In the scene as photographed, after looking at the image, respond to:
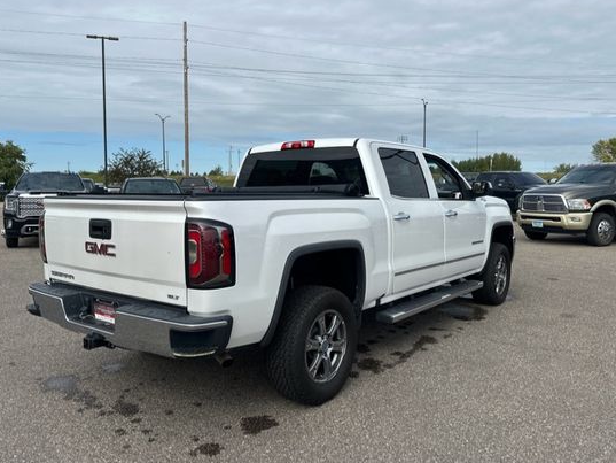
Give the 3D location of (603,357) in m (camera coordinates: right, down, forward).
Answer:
(2.59, 1.10, 4.77)

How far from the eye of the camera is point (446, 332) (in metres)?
5.57

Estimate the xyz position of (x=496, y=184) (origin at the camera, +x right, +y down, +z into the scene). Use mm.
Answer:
(7163, -1795, 20524)

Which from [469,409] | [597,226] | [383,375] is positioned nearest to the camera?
[469,409]

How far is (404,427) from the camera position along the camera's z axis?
3.46 metres

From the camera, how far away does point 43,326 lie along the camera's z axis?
5.70 m

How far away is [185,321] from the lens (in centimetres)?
303

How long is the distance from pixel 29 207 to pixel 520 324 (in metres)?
10.6

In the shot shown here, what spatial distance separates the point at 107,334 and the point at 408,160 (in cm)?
317

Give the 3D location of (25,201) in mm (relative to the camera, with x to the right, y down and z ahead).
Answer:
(-6256, -663, 11884)

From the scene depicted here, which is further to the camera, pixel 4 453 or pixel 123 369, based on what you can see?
pixel 123 369

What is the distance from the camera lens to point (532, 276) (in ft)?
28.8

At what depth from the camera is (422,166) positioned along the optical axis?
5.37 m

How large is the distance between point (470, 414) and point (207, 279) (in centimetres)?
199

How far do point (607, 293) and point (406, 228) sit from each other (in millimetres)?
4302

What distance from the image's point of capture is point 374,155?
15.5ft

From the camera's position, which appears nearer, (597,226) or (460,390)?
(460,390)

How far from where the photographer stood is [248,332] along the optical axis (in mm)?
3272

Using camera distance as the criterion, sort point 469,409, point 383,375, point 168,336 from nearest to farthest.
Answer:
point 168,336, point 469,409, point 383,375

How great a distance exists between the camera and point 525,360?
4.71m

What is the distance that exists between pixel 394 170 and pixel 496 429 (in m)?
2.38

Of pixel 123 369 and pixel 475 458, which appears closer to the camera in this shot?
pixel 475 458

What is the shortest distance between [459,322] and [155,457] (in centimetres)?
383
